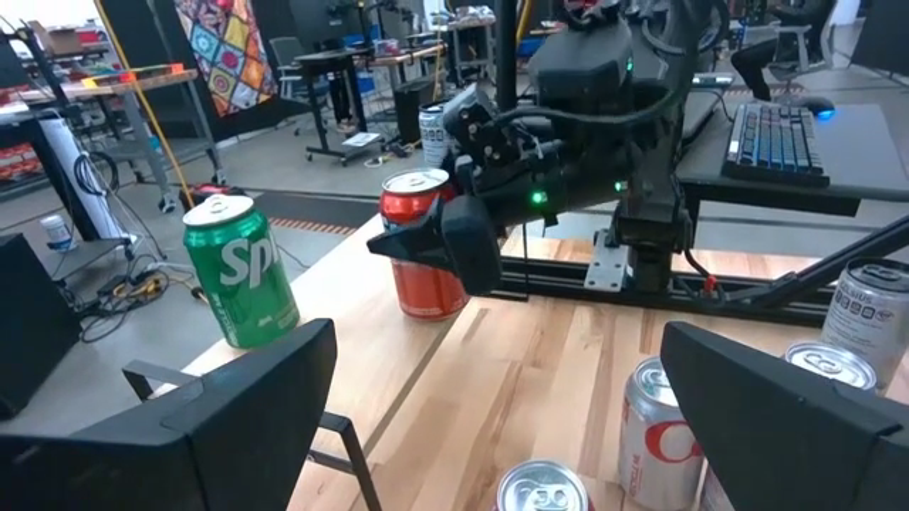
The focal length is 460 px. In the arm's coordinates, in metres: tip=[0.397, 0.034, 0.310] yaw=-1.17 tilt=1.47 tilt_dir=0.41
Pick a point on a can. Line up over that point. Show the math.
Can: pixel (423, 263)
Spot straight below the gripper: below the image
Gap right in the image ≈ -0.046 m
Gap up in the image ≈ 0.228 m
Image right, in the arm's axes = (cos(yaw), sin(yaw)) = (cos(-1.17), sin(-1.17)) = (0.390, -0.921)
Image up, in the arm's axes = (-sin(yaw), cos(yaw)) = (0.921, 0.390)
Move = gap right × image right + gap up × image up = -0.046 × (0.390, -0.921) + 0.228 × (0.921, 0.390) = (0.192, 0.131) m
Goal = tip + move = (0.397, 0.034) + (0.192, 0.131) = (0.589, 0.165) m
Length of the move = √(0.192² + 0.131²) = 0.232 m
Lined up to begin with (within 0.02 m)? 0.232 ≥ 0.02, so no
